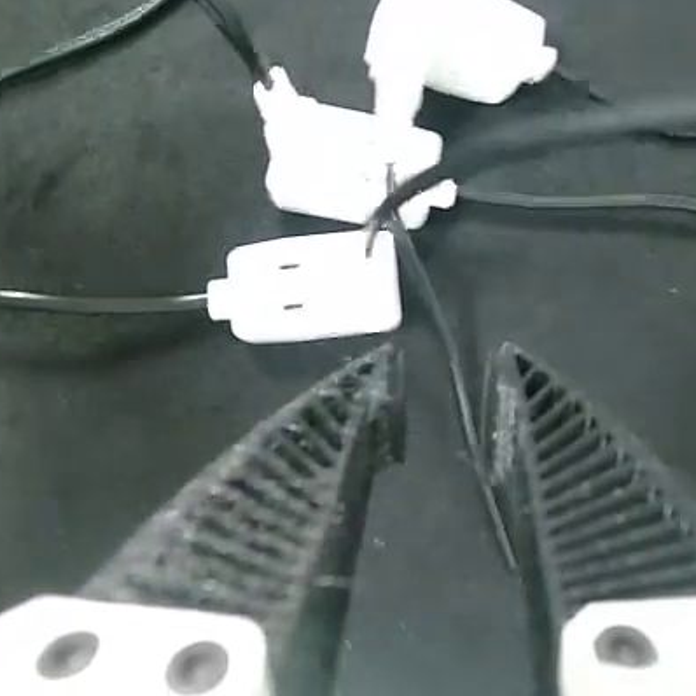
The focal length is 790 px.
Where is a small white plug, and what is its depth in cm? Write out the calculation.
Pixel: (296, 289)
Endpoints: (209, 298), (397, 279)
Size in pixels = √((397 - 209)² + (298 - 279)²) = 189 px
Real size ≈ 5.5 cm
Distance from the camera = focal length × real size / size in pixels = 790 × 5.5 / 189 = 23.0 cm
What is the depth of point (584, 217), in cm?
26.0
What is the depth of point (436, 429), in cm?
24.5
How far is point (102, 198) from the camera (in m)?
0.253
